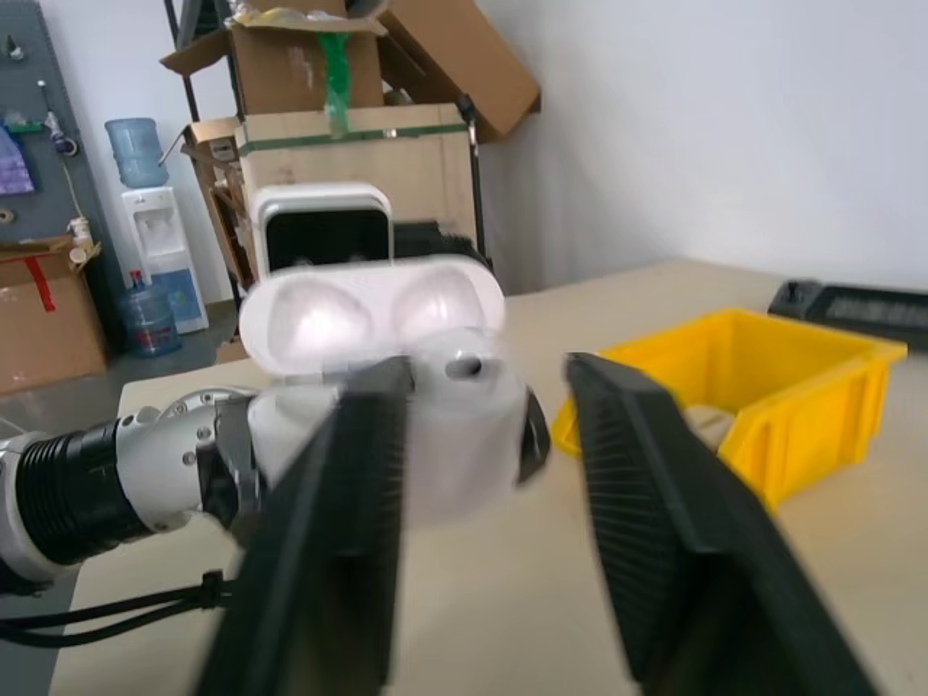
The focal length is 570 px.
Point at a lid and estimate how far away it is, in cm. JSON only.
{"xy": [316, 319], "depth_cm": 14.4}
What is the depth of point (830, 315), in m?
0.63
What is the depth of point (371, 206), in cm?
19.2
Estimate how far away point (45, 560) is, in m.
0.25
